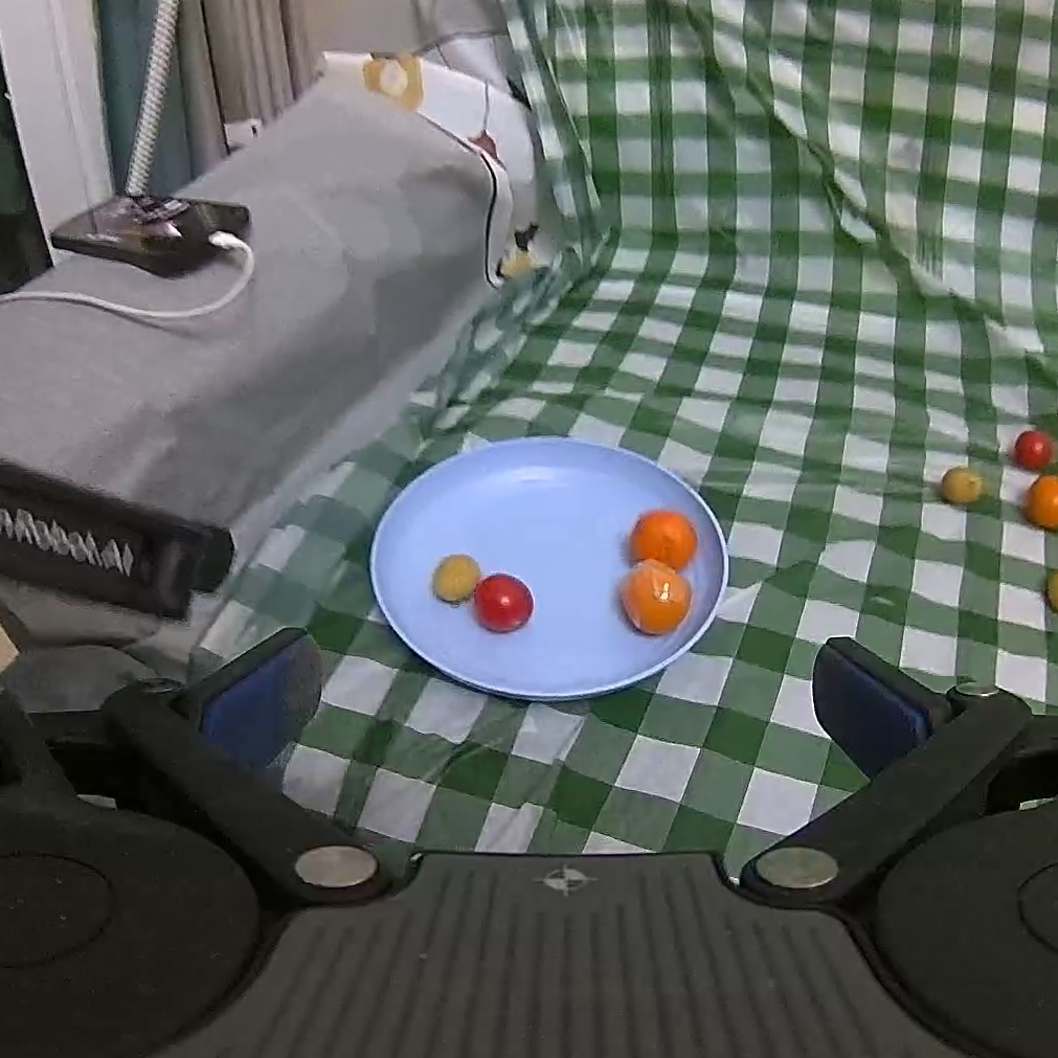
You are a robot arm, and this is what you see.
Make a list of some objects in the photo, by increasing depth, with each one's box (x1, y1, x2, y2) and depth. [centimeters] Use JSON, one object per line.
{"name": "red ball", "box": [472, 573, 533, 633], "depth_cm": 40.1}
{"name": "orange fruit", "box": [620, 560, 692, 635], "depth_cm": 40.1}
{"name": "yellow-green fruit", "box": [432, 554, 481, 604], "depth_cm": 42.0}
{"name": "black electronic device", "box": [50, 194, 250, 277], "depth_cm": 42.9}
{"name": "orange fruit", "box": [629, 509, 697, 570], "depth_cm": 43.4}
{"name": "blue plate", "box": [370, 437, 727, 700], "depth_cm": 48.0}
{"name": "yellow-green fruit", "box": [940, 467, 983, 507], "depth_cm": 48.5}
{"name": "red ball", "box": [1012, 429, 1056, 471], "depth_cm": 50.3}

